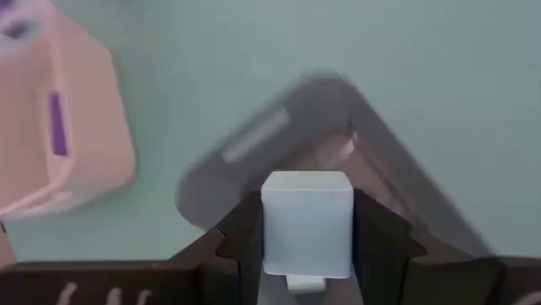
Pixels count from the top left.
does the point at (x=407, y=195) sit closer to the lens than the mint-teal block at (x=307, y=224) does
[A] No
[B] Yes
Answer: [A]
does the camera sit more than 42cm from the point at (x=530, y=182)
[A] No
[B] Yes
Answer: [A]
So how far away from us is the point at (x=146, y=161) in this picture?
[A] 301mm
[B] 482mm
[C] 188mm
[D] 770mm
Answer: [A]
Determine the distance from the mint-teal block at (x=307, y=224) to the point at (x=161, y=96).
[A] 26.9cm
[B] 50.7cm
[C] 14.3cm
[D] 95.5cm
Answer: [A]
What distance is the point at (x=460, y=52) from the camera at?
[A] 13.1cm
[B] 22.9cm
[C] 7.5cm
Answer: [B]
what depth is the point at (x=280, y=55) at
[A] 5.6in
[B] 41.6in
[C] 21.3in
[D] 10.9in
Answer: [D]
